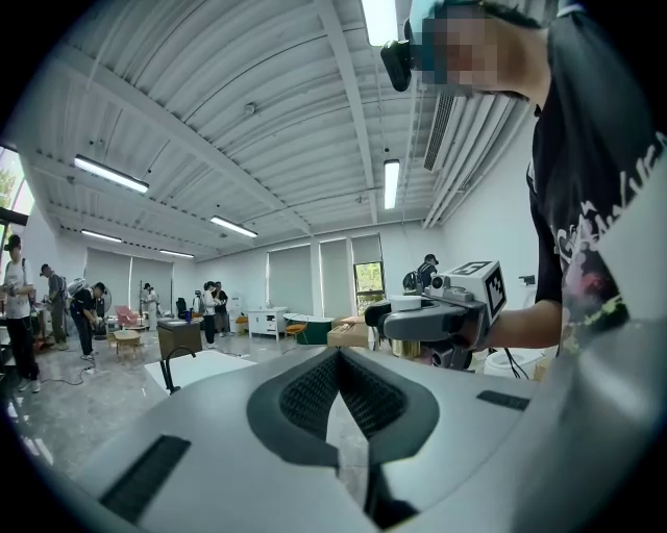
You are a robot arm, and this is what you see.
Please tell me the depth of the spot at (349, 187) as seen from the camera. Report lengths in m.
Around 2.56 m.
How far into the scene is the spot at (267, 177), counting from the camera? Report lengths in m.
Around 2.12 m.
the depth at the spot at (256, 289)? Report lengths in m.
Around 4.52 m.
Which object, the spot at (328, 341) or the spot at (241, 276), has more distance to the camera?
The spot at (241, 276).
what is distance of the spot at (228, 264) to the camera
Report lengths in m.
Around 4.92 m.
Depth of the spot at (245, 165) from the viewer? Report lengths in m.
Around 1.79 m.
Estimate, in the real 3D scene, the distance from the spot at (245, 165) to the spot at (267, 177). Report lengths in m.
Around 0.39 m.
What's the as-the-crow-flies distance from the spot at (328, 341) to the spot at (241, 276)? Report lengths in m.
Around 3.78 m.
